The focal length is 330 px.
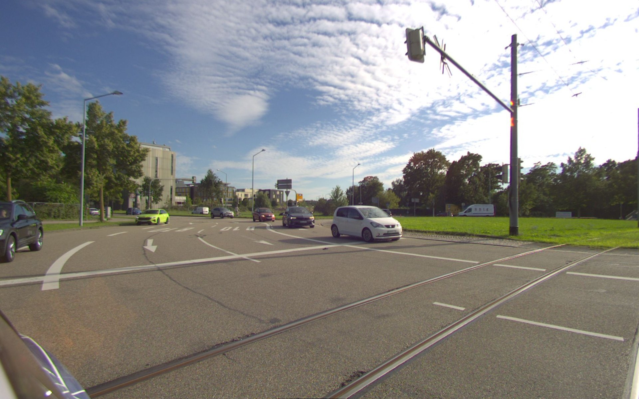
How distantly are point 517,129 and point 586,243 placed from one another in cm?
510

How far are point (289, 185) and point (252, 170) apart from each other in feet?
44.1

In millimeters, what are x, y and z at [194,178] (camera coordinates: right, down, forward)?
(-17482, -2857, 48335)

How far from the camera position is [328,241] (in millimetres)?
13855

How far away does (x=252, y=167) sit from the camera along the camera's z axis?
52626 mm

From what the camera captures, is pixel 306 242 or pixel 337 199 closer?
pixel 306 242

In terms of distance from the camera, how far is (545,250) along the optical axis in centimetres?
1061

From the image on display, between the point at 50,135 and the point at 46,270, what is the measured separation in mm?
17319

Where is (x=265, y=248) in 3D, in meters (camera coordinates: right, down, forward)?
(-1.74, 1.73, 11.82)

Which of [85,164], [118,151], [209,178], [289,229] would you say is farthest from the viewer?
[209,178]

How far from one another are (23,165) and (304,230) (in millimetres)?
17326

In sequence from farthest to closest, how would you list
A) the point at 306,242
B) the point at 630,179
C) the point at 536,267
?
the point at 630,179
the point at 306,242
the point at 536,267

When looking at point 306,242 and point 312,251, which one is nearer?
point 312,251

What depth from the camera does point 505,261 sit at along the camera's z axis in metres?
8.59

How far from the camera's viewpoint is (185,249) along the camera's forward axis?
11.5 metres

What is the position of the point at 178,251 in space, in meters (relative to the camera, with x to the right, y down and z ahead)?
(-4.48, 1.71, 10.90)

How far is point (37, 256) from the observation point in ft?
32.8

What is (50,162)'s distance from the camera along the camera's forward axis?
71.1ft

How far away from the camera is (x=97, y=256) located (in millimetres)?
10026

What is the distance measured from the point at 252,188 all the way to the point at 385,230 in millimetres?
40777

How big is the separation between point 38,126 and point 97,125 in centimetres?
793

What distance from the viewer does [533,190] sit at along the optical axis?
63.5 meters
